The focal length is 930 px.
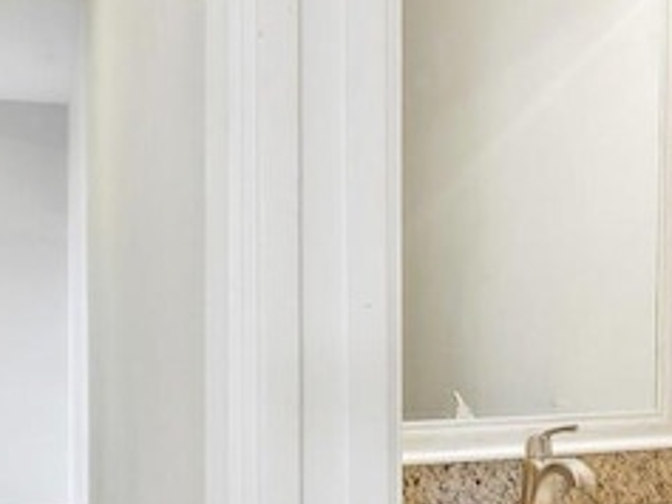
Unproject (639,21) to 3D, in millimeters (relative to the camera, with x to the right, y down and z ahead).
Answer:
(577, -437, 1742)

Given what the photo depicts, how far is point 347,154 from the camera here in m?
0.69

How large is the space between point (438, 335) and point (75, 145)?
9.60ft

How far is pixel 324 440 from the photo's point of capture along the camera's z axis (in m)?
0.67

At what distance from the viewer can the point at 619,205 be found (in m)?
1.73

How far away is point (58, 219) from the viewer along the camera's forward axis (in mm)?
5231

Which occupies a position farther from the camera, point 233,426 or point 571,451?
point 571,451

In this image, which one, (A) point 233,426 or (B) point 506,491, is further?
(B) point 506,491

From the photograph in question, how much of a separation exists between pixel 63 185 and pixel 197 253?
15.2 feet

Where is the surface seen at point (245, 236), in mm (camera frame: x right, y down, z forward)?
(-63, -11, 664)

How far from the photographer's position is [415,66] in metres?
1.62

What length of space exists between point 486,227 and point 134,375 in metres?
0.66

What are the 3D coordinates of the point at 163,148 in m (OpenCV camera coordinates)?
(-0.20, -0.12, 1.13)

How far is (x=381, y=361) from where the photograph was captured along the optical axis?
69cm

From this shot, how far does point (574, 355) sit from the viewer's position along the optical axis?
1706mm

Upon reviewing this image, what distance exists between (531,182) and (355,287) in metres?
1.09

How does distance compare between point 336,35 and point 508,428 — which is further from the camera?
point 508,428

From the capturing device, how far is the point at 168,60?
1.09m

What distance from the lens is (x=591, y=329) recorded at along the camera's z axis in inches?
67.6

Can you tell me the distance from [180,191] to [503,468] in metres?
0.87

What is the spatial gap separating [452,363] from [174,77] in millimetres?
797
